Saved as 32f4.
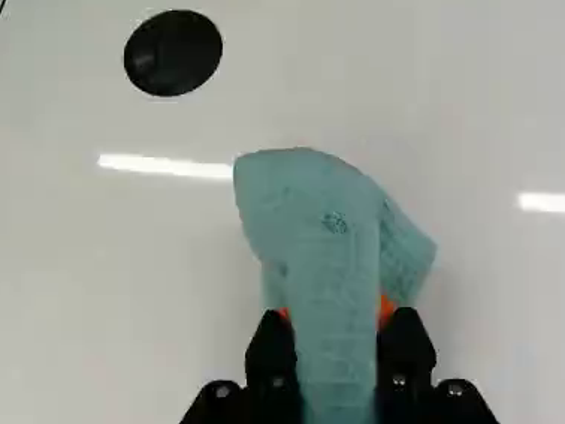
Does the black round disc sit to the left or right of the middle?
left

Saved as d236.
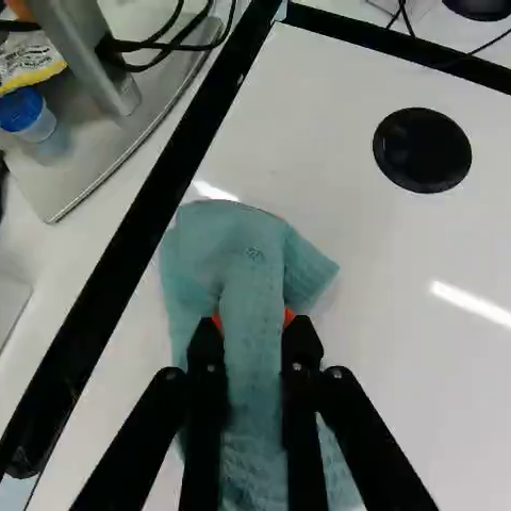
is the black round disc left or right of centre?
right

